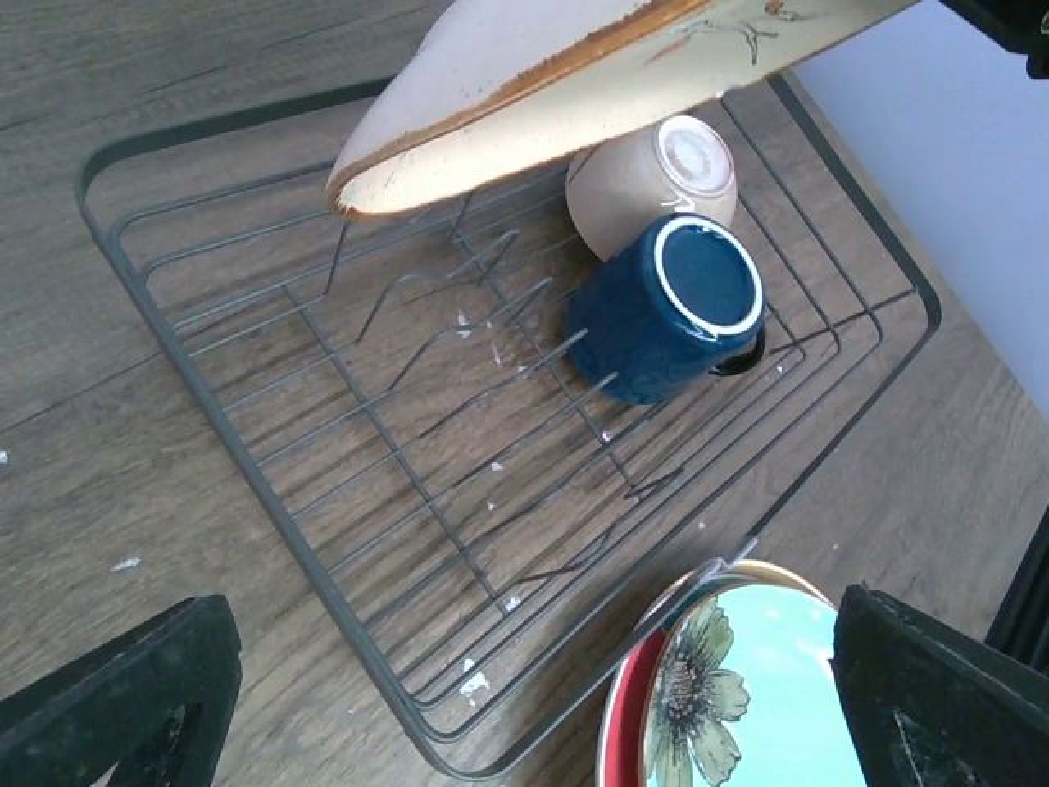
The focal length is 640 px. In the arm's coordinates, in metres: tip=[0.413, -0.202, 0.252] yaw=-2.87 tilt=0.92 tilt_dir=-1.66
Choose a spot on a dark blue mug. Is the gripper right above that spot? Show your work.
Dark blue mug: pixel (672, 312)
Where the gripper would land: (366, 654)
Gap right in the image ~ 0.138 m
Gap up in the image ~ 0.159 m
Image right, in the arm's axes = (cos(yaw), sin(yaw)) = (cos(-2.87), sin(-2.87)) = (-0.963, -0.268)
Image up, in the arm's axes = (-sin(yaw), cos(yaw)) = (0.268, -0.963)
Move = gap right * image right + gap up * image up = 0.138 * (-0.963, -0.268) + 0.159 * (0.268, -0.963) = (-0.090, -0.190) m
New position = tip + move = (0.413, -0.202) + (-0.090, -0.190) = (0.323, -0.392) m
Length of the move = sqrt((-0.090)**2 + (-0.190)**2) = 0.210 m
Lined up (within 0.02 m)? 0.210 >= 0.02, so no
